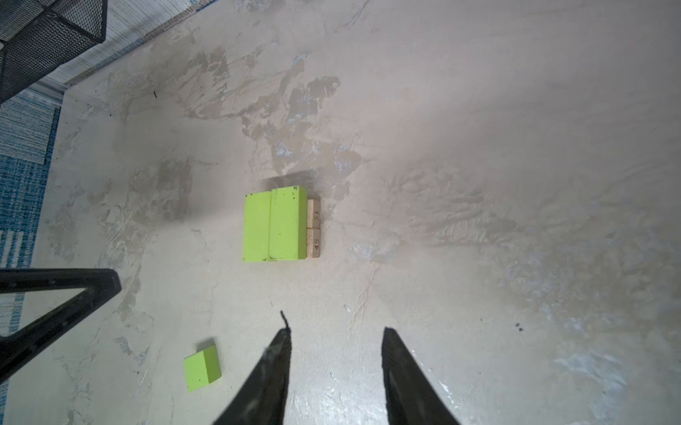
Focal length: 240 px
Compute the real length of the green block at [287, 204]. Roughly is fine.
about 6 centimeters
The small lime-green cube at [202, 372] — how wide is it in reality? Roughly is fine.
about 4 centimeters
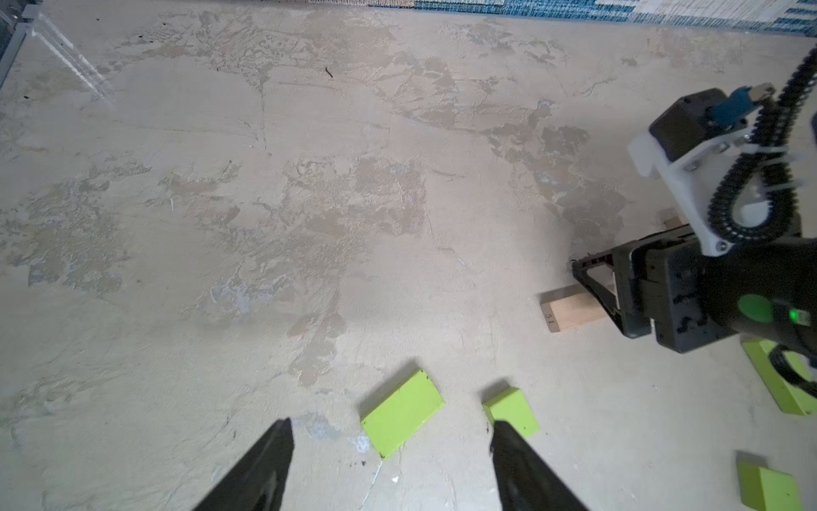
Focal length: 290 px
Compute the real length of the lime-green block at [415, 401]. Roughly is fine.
about 6 centimeters
